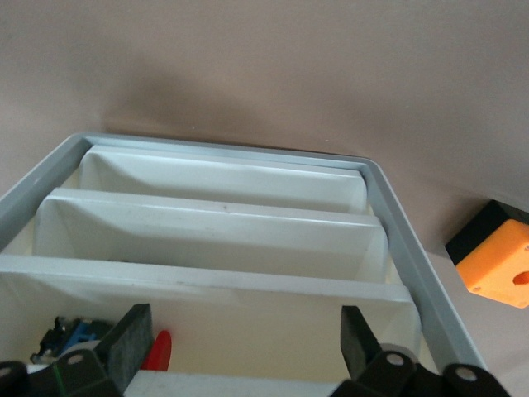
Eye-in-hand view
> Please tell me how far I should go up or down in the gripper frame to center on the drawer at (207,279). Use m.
up by 0.014
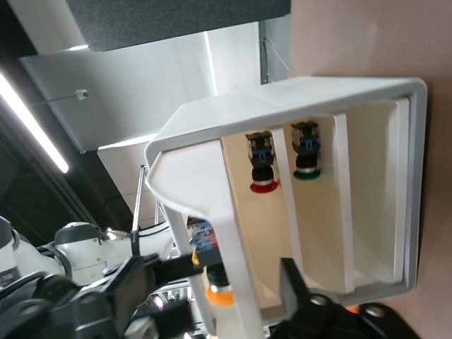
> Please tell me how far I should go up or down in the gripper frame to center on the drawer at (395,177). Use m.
up by 0.042
